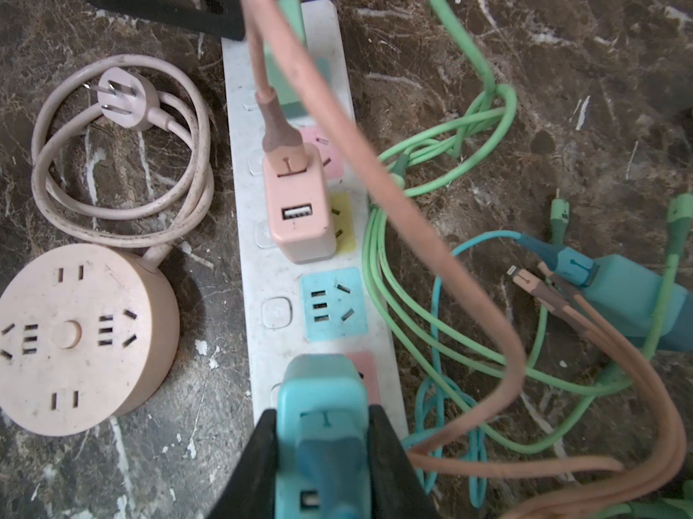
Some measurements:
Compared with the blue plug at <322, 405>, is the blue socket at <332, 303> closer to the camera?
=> No
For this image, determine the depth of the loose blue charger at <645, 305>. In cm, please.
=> Approx. 15.1 cm
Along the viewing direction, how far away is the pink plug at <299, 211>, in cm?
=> Approx. 11.9 cm
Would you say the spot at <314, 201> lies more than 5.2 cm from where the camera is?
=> Yes
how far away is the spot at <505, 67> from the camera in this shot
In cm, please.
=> Approx. 21.7 cm
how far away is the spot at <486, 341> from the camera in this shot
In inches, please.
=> Approx. 7.3 in
